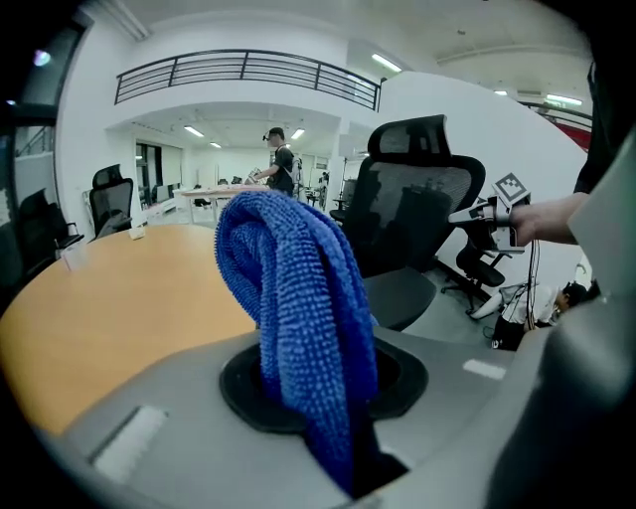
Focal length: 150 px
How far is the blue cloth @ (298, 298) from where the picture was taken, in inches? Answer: ~2.4 inches
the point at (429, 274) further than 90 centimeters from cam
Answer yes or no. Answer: yes
